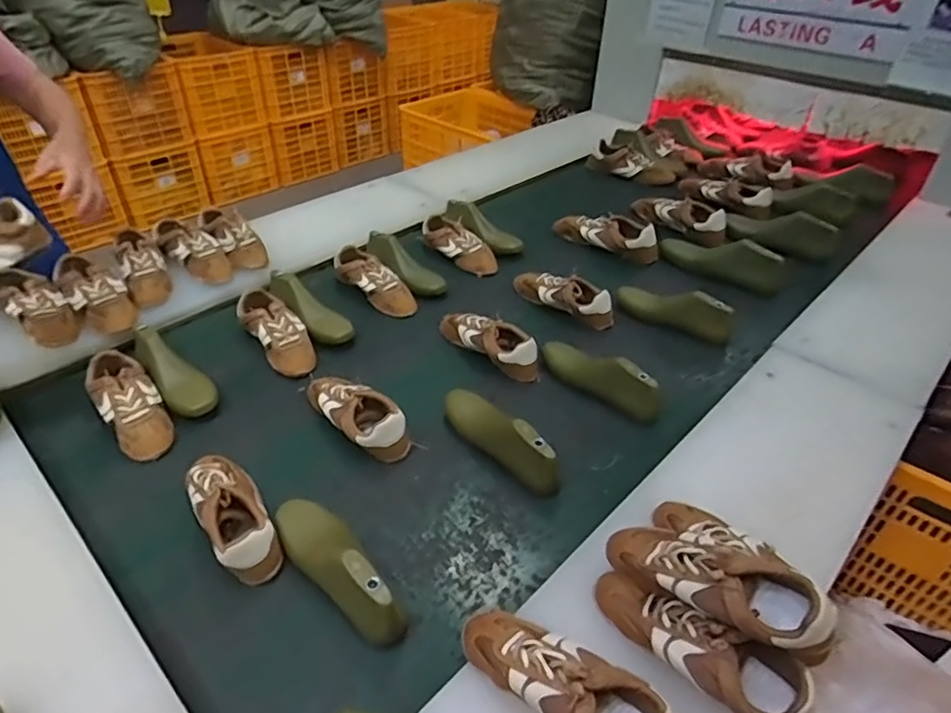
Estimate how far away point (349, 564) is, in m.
0.678
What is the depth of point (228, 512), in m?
0.731
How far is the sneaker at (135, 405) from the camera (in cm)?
92.3
